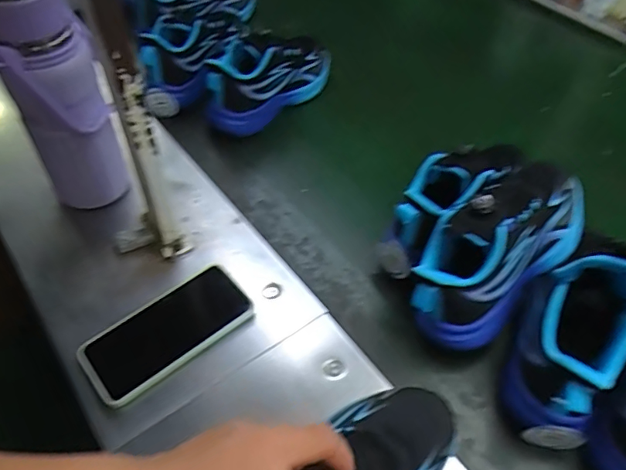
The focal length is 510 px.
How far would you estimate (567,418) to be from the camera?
438 mm

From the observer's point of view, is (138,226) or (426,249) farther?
(138,226)

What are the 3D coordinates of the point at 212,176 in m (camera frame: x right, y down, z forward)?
(-0.134, -0.078, 0.686)

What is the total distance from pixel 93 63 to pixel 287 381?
1.212 feet

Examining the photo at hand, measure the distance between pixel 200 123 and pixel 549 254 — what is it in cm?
48.6

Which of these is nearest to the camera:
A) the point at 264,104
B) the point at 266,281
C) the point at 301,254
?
the point at 266,281

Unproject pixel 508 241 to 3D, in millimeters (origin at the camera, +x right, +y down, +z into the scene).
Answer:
(181, 6, 475)

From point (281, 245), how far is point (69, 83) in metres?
0.282

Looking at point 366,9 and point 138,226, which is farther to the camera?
point 366,9

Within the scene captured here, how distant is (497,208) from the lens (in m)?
0.475

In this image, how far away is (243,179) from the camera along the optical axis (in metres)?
0.681

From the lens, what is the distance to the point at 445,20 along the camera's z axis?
52.04 inches

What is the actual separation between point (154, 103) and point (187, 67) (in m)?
0.073

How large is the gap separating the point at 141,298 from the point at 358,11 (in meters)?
0.960

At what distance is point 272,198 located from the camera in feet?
2.161

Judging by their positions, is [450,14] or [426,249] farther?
[450,14]

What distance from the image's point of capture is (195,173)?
671 mm

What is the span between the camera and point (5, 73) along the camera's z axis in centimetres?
44.2

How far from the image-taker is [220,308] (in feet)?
1.707

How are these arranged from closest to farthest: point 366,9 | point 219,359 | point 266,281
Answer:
point 219,359
point 266,281
point 366,9

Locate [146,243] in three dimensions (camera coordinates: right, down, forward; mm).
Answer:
(-188, 9, 576)

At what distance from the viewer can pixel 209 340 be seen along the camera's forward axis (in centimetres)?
49.7

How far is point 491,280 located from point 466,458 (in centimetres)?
16.1
